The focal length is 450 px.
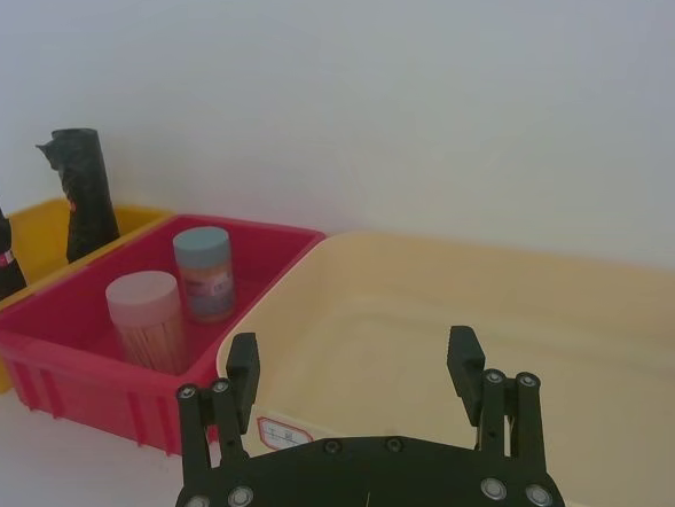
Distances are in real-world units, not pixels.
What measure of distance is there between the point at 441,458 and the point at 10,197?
68.5 centimetres

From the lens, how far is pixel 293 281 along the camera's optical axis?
1.166 feet

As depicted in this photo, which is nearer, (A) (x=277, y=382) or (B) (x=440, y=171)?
(A) (x=277, y=382)

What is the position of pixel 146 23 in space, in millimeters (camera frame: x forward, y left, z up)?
(438, 187, 225)

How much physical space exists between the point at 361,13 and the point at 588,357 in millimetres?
340

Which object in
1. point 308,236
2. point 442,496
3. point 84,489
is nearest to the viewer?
point 442,496

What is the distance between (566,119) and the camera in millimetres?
347

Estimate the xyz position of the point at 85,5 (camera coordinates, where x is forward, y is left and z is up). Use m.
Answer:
(0.452, 0.255, 0.251)

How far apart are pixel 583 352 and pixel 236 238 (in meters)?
0.34

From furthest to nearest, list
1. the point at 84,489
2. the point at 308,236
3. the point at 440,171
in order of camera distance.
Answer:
the point at 308,236, the point at 440,171, the point at 84,489

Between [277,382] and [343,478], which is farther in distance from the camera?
[277,382]

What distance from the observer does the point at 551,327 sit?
0.40 metres

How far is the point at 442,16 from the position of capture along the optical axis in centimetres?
34.4

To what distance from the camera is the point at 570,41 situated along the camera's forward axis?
12.66 inches

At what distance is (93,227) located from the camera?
1.514ft

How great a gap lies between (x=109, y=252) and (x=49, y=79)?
24.7 cm

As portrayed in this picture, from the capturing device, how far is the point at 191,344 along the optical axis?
0.39 m

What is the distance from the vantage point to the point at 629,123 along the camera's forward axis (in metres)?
0.33

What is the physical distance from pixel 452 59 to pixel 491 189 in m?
0.11

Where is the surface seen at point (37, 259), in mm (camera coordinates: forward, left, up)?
(514, 347, -7)

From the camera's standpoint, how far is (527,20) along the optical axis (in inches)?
12.76

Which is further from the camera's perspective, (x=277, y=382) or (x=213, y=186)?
(x=213, y=186)

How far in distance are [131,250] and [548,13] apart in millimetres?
397
